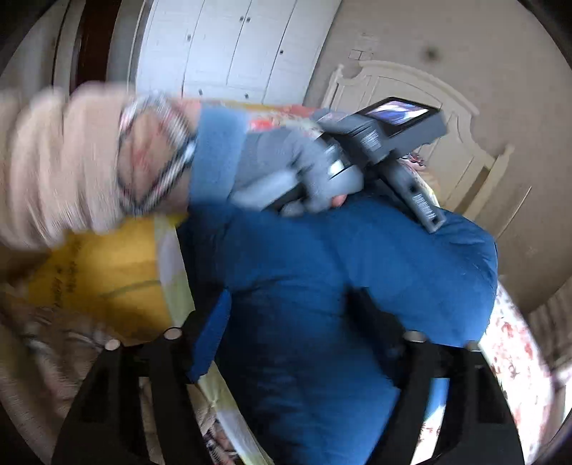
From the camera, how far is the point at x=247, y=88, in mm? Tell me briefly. Roughly 1586 mm.
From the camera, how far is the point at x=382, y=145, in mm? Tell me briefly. Roughly 165 mm.
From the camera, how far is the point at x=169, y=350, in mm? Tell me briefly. Roughly 65 mm.
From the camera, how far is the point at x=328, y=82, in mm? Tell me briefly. Roughly 1612 mm.
